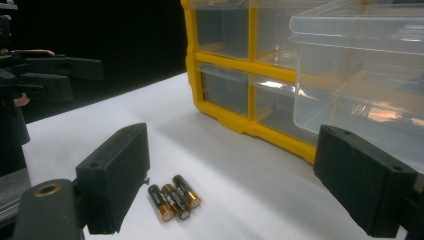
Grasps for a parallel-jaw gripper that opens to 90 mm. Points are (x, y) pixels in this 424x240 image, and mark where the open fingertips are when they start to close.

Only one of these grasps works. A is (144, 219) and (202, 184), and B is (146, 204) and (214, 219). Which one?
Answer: A

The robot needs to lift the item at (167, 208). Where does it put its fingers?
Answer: [[146, 214], [199, 186]]

